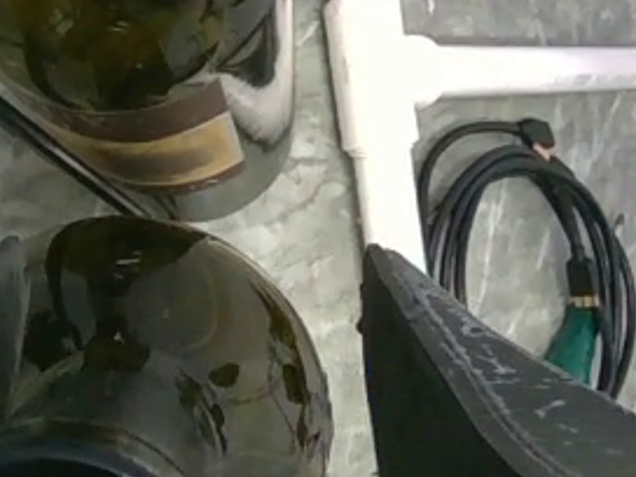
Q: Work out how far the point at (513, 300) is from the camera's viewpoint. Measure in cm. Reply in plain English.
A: In camera coordinates, the point at (513, 300) has a depth of 54.7 cm.
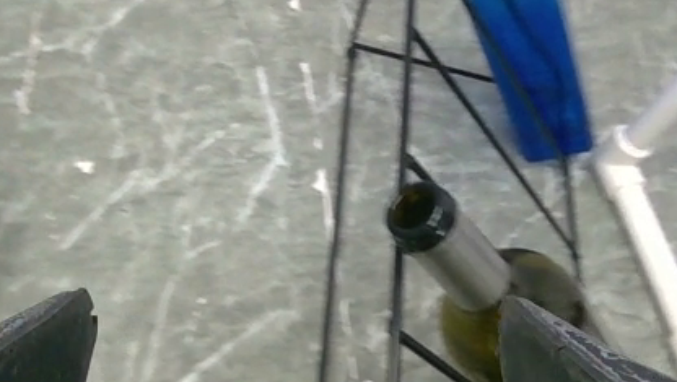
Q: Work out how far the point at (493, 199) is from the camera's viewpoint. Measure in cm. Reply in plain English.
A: In camera coordinates, the point at (493, 199) has a depth of 58.6 cm.
